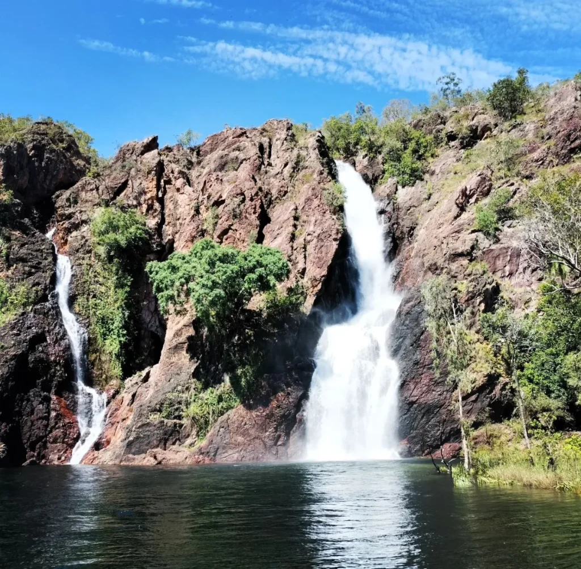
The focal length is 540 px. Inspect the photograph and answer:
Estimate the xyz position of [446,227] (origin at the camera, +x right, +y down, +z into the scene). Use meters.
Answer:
(13.61, -4.99, 47.19)

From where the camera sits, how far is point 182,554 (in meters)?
13.3

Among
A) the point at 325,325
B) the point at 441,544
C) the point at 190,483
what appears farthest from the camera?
the point at 325,325

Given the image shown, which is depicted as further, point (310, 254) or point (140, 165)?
point (140, 165)

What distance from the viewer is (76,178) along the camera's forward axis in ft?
209

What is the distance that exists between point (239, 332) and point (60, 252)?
23.8m

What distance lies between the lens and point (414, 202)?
56.9 metres

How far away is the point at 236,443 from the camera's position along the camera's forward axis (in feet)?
133

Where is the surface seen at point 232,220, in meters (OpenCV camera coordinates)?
(-5.82, -6.48, 54.81)

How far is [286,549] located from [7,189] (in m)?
56.1

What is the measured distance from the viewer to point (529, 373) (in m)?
34.3

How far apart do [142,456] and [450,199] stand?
34144 mm

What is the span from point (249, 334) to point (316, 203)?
51.5ft

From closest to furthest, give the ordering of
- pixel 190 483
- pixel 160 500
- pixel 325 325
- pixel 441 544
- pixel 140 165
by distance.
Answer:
pixel 441 544 < pixel 160 500 < pixel 190 483 < pixel 325 325 < pixel 140 165

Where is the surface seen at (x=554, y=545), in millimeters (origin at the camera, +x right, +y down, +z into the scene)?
(6326, 6251, 12984)

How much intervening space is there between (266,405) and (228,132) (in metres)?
38.6

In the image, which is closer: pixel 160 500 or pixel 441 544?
pixel 441 544

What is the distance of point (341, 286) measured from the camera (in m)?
51.1

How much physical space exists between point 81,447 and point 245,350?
1560 cm

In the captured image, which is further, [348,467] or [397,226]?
[397,226]

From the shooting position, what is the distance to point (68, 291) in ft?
176

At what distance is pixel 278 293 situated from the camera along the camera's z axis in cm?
4778

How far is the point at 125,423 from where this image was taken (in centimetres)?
4444
